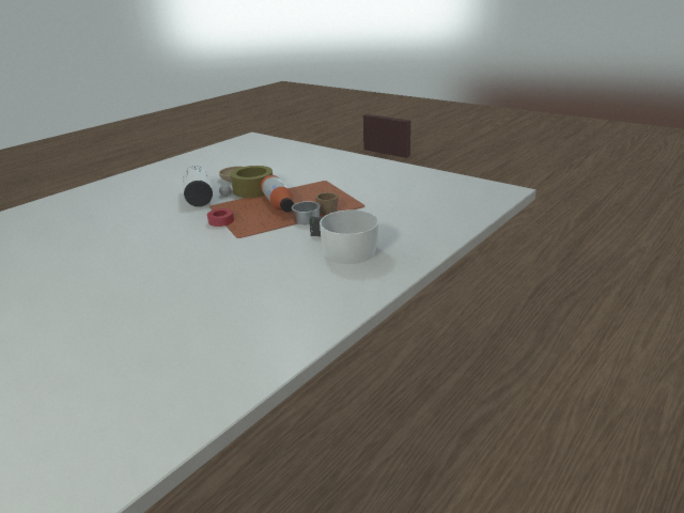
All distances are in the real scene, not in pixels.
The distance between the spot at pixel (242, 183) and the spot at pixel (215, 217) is 16.5cm.
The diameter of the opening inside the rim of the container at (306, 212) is 5.6cm.
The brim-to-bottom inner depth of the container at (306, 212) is 2.8cm.
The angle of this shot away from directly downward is 62°.
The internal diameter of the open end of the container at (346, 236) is 10.8cm.
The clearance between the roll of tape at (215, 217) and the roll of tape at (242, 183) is 11.3cm.
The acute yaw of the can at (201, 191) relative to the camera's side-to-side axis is 75°.
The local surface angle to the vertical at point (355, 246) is 4°.
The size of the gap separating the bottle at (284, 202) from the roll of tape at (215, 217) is 9.0cm.
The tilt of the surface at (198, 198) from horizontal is 90°.
